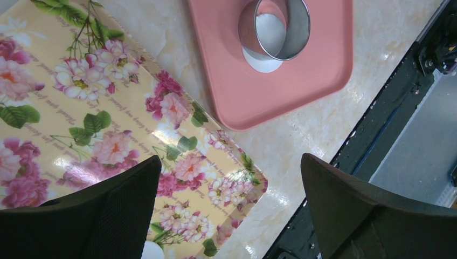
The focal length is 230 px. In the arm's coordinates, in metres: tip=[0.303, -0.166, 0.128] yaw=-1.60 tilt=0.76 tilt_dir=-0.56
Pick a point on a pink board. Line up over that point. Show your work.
Pink board: pixel (254, 95)
Where the gripper would land: (186, 125)
Error right in the image ≈ 0.085 m
Error up in the image ≈ 0.029 m
Image right, in the arm's axes = (cos(yaw), sin(yaw)) = (cos(-1.60), sin(-1.60)) = (-0.029, -1.000)
Image up, in the arm's axes = (-sin(yaw), cos(yaw)) = (1.000, -0.029)
Move = error right × image right + error up × image up = 0.085 × (-0.029, -1.000) + 0.029 × (1.000, -0.029) = (0.027, -0.086) m
Goal = tip + move = (0.303, -0.166) + (0.027, -0.086) = (0.330, -0.252) m
Length of the move = √(0.027² + (-0.086)²) = 0.090 m
Lined up already (within 0.02 m)? 0.090 ≥ 0.02, so no
